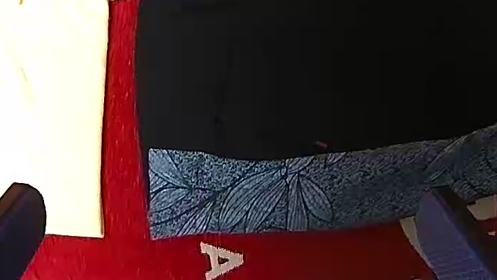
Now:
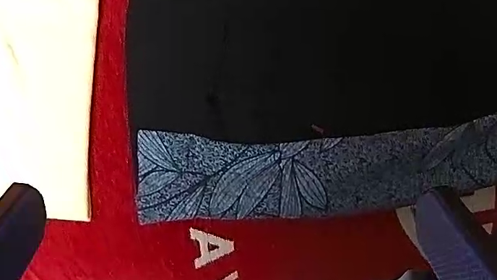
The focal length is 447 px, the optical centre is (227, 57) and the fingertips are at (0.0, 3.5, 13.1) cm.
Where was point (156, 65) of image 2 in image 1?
[164, 86]
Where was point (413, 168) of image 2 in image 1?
[415, 179]
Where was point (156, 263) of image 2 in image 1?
[167, 278]
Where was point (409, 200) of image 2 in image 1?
[412, 211]
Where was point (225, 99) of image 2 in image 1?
[230, 120]
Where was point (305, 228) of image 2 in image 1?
[312, 240]
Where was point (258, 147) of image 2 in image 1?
[265, 163]
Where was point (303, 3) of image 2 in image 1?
[305, 24]
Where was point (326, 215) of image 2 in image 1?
[332, 228]
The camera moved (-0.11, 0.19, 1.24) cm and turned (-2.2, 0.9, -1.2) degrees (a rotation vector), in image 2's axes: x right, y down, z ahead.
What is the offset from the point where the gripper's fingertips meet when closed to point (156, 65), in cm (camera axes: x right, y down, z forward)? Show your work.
Same point in image 1: (164, 86)
Lens distortion: small
Without the rotation = (164, 86) rotated by (2.2, -0.9, 1.2) degrees = (157, 67)
Disparity in y = 67 - 65 = 2 px, too small to triangulate
Depth: about 33.8 cm
Right of the camera = (x - centre x) * depth / focal length = (156 - 227) * 33.8 / 447 = -5.4 cm
Down from the camera = (y - centre y) * depth / focal length = (65 - 57) * 33.8 / 447 = 0.6 cm
From the fingertips = (right, down, depth) - fingertips = (-5.4, 0.6, 33.8) - (0.0, 3.5, 13.1) = (-5.4, -2.9, 20.7) cm
Between the fingers? no
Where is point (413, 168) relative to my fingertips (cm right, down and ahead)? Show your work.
Same point in image 1: (415, 179)
Lens distortion: too large to triangulate
Depth: about 29.6 cm
Right of the camera: about 13.4 cm
Down from the camera: about 8.0 cm
From the fingertips = (right, down, depth) - fingertips = (13.4, 8.0, 29.6) - (0.0, 3.5, 13.1) = (13.4, 4.5, 16.5) cm
Between the fingers? no
